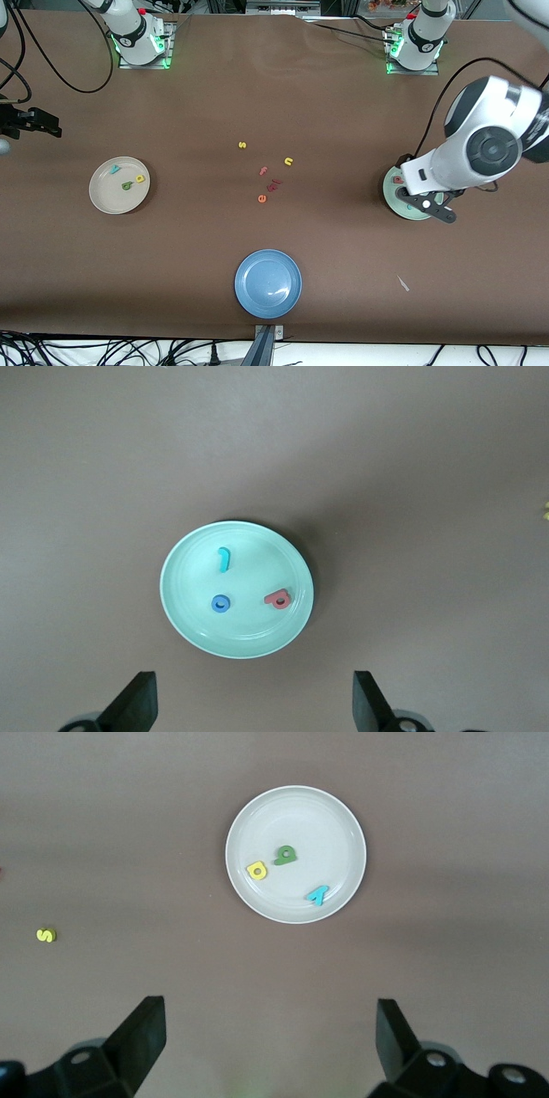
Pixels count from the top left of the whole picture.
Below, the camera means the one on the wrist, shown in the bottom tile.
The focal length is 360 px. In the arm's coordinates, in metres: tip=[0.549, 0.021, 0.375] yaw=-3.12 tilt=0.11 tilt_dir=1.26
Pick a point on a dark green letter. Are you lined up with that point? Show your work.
Dark green letter: at (287, 853)
Spot straight below the gripper: (296, 861)
Gap right in the picture ≈ -0.014 m
Gap up in the picture ≈ 0.011 m
Picture right, in the arm's axes = (cos(yaw), sin(yaw)) = (cos(-3.12), sin(-3.12)) = (-1.000, -0.022)
Picture up, in the arm's axes = (-sin(yaw), cos(yaw)) = (0.022, -1.000)
Move = gap right × picture right + gap up × picture up = -0.014 × (-1.000, -0.022) + 0.011 × (0.022, -1.000) = (0.014, -0.011) m
New position = tip + move = (0.549, 0.021) + (0.014, -0.011) = (0.563, 0.010) m
Length of the move = √(0.014² + (-0.011)²) = 0.018 m
Lined up (within 0.02 m)? 0.018 < 0.02, so yes
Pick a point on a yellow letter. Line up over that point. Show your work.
Yellow letter: at (257, 871)
Spot straight below the gripper: (296, 861)
Gap right in the picture ≈ -0.057 m
Gap up in the picture ≈ -0.014 m
Picture right, in the arm's axes = (cos(yaw), sin(yaw)) = (cos(-3.12), sin(-3.12)) = (-1.000, -0.022)
Picture up, in the arm's axes = (-sin(yaw), cos(yaw)) = (0.022, -1.000)
Move = gap right × picture right + gap up × picture up = -0.057 × (-1.000, -0.022) + (-0.014) × (0.022, -1.000) = (0.057, 0.015) m
New position = tip + move = (0.549, 0.021) + (0.057, 0.015) = (0.606, 0.036) m
Length of the move = √(0.057² + 0.015²) = 0.059 m
Already lined up (within 0.02 m)? 0.059 ≥ 0.02, so no
